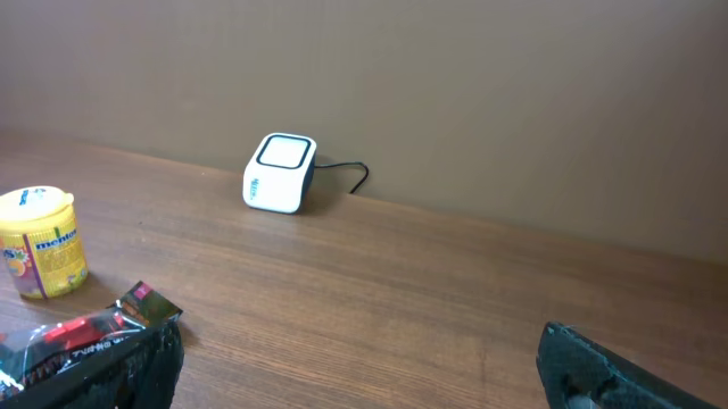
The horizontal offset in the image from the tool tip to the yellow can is 0.280 m left.
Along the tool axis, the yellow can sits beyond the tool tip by 0.201 m.
